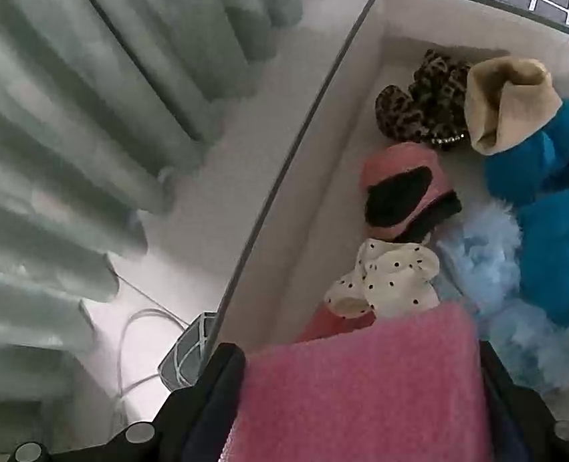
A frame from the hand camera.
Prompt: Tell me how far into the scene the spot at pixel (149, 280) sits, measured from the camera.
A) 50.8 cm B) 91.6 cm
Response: B)

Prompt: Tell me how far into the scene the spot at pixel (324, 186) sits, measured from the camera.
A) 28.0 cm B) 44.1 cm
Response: A)

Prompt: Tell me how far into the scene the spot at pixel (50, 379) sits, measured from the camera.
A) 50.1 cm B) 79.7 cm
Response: B)

